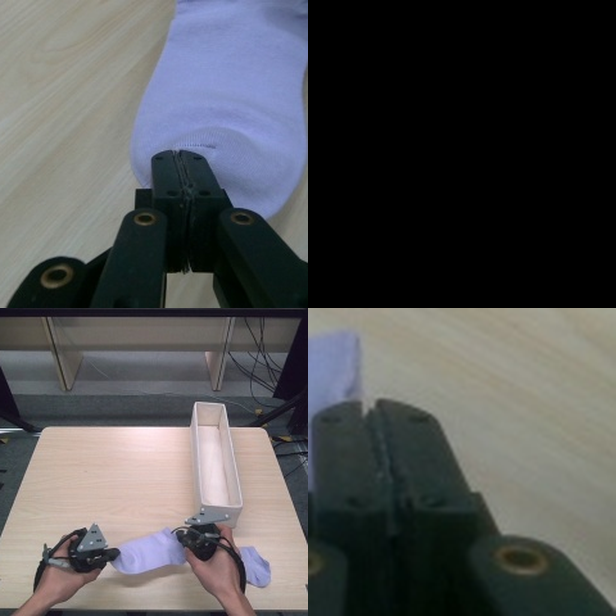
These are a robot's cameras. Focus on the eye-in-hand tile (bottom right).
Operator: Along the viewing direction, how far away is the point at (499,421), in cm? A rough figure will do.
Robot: Approximately 19 cm
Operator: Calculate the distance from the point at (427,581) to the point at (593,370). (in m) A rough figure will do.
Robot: Approximately 0.14 m
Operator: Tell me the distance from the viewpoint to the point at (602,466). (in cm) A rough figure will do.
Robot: Approximately 19 cm
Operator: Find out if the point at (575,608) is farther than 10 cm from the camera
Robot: Nope
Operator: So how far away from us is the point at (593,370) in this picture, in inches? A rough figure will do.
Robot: Approximately 8 in
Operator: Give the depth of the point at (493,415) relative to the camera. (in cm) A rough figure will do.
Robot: Approximately 19 cm
